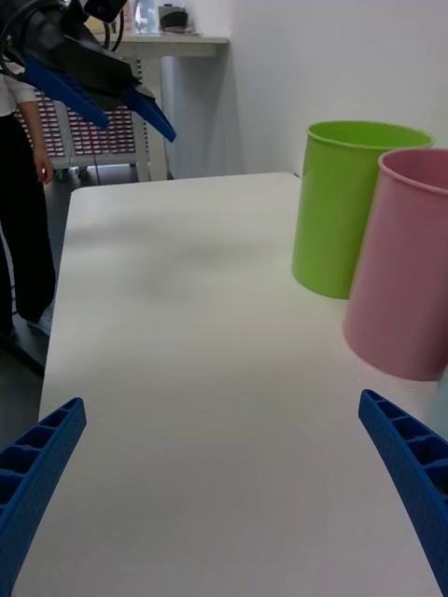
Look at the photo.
Q: What's the camera's distance to the point at (94, 506)?
A: 309mm, roughly.
Q: what depth is the point at (323, 102) at
A: 862mm.
Q: What's the depth of the point at (159, 581) in this frame?
A: It's 268mm away.
